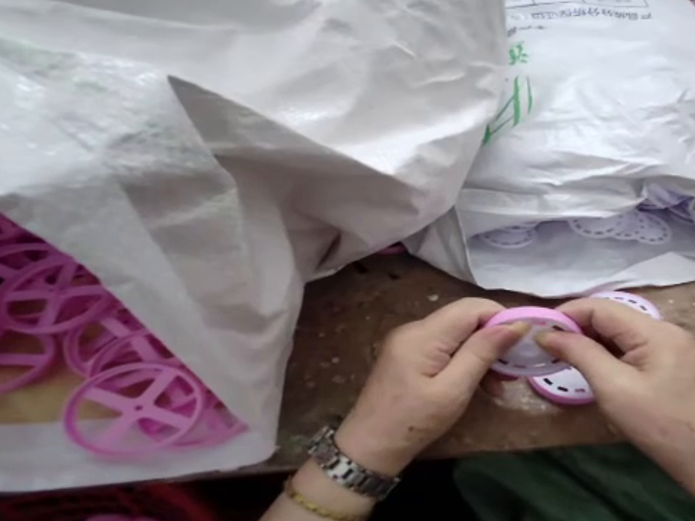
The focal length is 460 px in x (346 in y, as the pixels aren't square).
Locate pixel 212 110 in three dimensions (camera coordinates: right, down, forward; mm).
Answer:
(-43, -69, 184)

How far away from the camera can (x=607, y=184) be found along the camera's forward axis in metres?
0.339

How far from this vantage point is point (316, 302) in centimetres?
41.8

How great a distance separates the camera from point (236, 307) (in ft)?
0.735

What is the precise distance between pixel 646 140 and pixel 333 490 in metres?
0.372

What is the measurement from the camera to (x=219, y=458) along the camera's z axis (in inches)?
12.15

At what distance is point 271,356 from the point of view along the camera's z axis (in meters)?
0.265

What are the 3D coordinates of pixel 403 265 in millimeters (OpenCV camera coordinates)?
(52, 6, 437)

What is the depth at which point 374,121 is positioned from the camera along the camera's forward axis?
0.257 metres

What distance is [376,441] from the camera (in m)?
0.242

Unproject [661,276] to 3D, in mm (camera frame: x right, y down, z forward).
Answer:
(280, 20, 362)

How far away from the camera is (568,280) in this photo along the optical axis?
1.235ft

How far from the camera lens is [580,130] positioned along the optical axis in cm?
35.0

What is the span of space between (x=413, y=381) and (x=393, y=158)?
147 millimetres

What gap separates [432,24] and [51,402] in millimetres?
359
